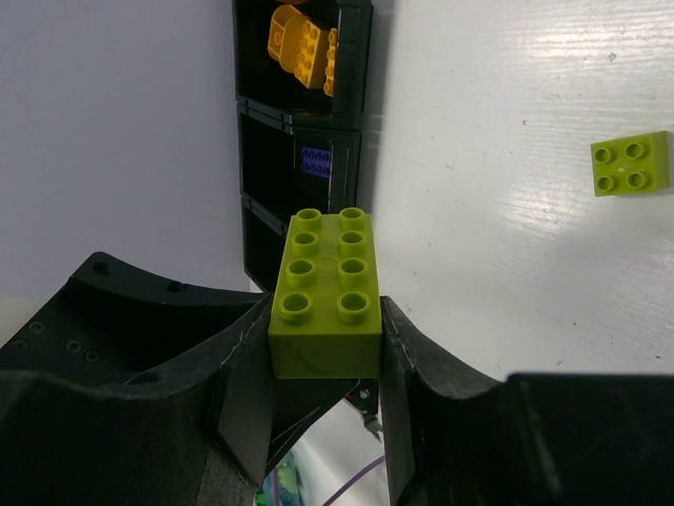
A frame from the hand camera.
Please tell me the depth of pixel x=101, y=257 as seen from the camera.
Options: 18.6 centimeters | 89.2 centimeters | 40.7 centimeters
18.6 centimeters
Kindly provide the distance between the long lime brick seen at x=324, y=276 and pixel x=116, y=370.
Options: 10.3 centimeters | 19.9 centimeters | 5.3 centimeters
10.3 centimeters
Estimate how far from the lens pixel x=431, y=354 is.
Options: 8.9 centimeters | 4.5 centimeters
8.9 centimeters
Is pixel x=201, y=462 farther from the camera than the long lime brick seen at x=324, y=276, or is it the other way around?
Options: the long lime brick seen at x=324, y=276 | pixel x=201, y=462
the long lime brick seen at x=324, y=276
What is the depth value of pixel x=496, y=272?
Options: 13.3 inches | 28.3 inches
13.3 inches
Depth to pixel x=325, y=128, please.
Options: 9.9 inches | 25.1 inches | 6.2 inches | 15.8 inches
15.8 inches
